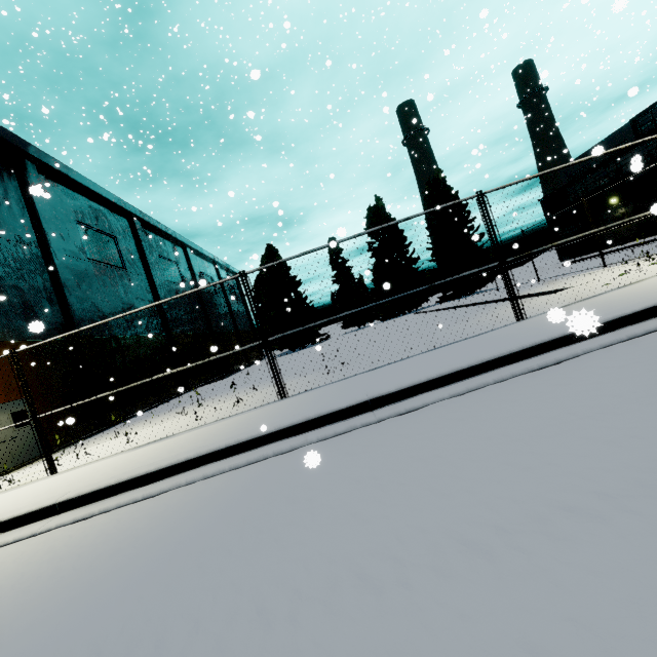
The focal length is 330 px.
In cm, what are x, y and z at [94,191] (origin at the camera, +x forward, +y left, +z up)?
(2227, 1583, 929)

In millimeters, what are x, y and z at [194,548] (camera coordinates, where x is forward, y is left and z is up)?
(2881, 1175, -1931)

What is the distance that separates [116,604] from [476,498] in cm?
278

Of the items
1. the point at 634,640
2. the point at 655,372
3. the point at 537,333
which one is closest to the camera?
the point at 634,640

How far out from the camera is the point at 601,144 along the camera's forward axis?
201ft

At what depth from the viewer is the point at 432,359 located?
625 centimetres

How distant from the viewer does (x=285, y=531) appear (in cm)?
266

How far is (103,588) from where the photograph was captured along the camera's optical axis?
2.73 meters

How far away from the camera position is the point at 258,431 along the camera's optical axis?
4992 mm

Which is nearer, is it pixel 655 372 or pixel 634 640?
pixel 634 640

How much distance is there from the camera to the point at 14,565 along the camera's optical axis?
3814 millimetres

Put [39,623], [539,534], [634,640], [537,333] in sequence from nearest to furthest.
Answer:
1. [634,640]
2. [539,534]
3. [39,623]
4. [537,333]

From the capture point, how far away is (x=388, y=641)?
1.53 m

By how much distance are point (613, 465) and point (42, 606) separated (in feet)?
15.0

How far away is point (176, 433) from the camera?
24.6ft

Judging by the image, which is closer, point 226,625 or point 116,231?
point 226,625

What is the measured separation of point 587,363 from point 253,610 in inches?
177

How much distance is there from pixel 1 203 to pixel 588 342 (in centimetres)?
2337

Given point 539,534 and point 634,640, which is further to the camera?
point 539,534

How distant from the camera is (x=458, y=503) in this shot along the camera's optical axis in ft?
7.66

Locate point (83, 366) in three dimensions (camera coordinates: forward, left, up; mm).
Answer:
(17312, 12903, -2029)

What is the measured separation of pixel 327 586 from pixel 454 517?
0.92 meters

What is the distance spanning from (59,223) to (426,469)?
24554mm
